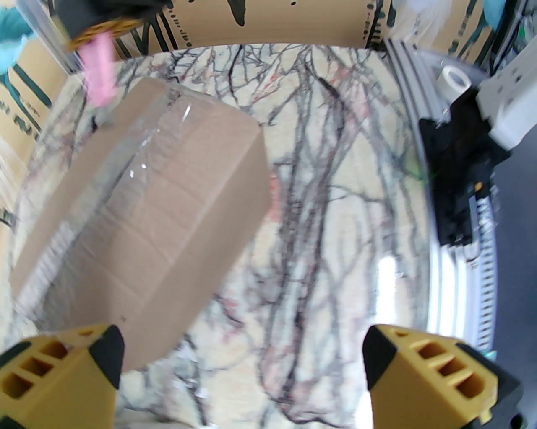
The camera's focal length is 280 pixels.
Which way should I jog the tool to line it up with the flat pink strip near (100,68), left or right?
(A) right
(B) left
(B) left
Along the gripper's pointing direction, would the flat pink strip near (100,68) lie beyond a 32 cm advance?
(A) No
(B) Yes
(A) No
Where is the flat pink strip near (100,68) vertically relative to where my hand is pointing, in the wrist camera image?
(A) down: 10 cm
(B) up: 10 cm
(B) up: 10 cm
